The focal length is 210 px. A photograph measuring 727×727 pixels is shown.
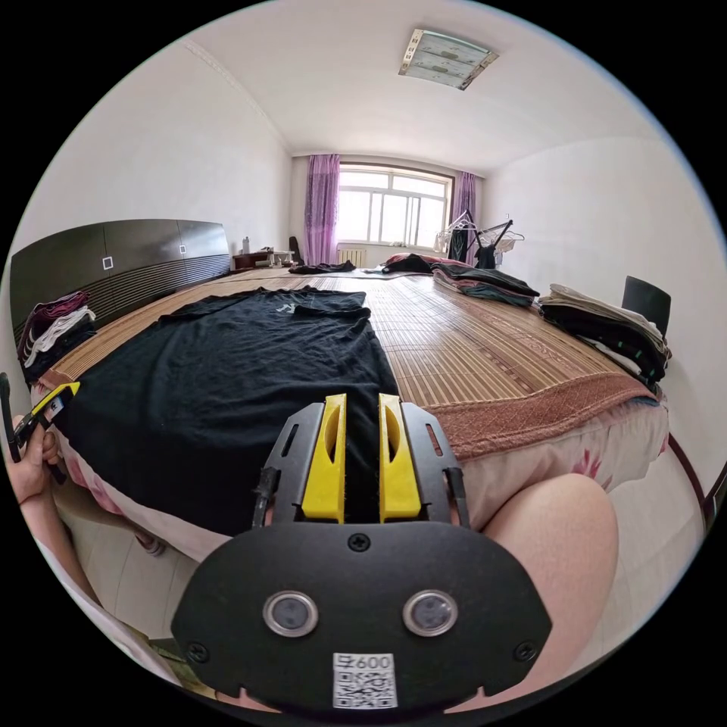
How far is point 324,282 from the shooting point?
1.707 m

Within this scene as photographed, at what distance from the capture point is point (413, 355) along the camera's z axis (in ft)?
1.986

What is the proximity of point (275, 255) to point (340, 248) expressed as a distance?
117.02 inches

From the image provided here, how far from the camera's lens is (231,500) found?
0.252 m

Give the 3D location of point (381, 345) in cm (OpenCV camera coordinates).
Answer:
(5.1, -8.0, 66.0)

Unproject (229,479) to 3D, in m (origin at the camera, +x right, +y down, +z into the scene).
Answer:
(-0.210, 0.168, 0.269)

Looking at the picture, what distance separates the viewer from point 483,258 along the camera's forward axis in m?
3.692

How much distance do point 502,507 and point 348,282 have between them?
189.7 centimetres

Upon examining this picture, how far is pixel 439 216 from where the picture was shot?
5287mm

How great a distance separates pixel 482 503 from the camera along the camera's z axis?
0.266 m

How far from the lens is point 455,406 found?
1.329 feet

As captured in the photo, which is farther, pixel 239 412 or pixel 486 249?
pixel 486 249

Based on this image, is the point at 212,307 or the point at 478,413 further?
the point at 212,307

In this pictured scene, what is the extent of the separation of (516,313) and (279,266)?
3979 mm

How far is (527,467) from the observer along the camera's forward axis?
0.288m

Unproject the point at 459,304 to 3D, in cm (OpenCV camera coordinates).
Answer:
(53.0, -37.4, 109.7)

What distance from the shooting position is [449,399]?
16.74 inches

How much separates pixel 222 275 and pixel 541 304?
13.618 ft

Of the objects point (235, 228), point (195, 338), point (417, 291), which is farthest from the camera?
point (235, 228)

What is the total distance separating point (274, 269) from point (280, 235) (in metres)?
3.208

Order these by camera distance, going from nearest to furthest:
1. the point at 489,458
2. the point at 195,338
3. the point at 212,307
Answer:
the point at 489,458
the point at 195,338
the point at 212,307

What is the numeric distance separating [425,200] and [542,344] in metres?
6.772
